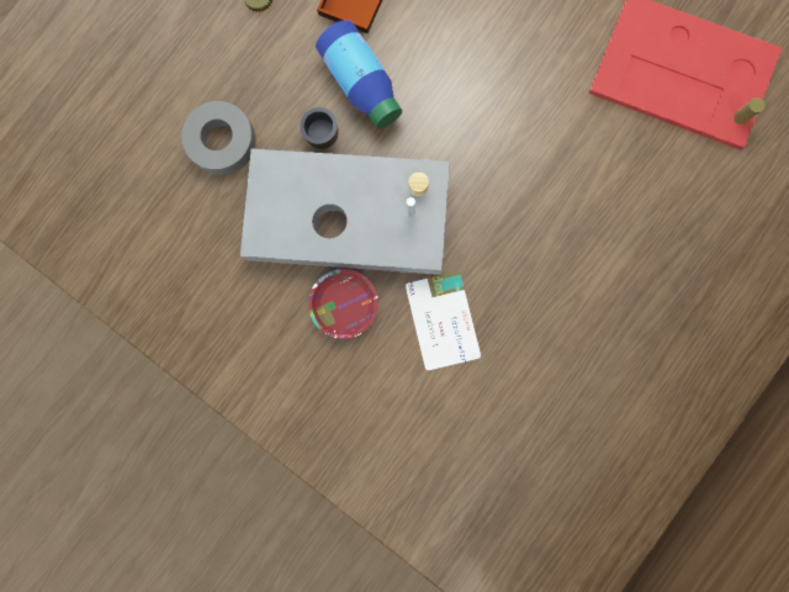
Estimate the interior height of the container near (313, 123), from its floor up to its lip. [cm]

approximately 1.8cm

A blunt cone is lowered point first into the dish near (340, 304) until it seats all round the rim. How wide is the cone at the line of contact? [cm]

approximately 6.0cm

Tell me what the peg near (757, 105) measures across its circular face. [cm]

approximately 1.4cm

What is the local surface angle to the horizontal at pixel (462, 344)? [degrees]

approximately 0 deg

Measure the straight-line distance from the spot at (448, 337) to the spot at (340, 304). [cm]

approximately 10.8cm

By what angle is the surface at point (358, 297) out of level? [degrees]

approximately 0 deg

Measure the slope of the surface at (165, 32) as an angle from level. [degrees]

approximately 0 deg

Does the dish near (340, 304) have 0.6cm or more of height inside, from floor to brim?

yes

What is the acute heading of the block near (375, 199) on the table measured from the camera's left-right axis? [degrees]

approximately 5 deg

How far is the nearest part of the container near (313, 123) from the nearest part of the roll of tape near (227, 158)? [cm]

approximately 4.8cm

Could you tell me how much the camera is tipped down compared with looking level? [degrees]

approximately 84 deg

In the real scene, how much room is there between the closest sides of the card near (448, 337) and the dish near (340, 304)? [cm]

approximately 3.0cm

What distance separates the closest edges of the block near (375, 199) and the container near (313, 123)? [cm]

approximately 1.1cm

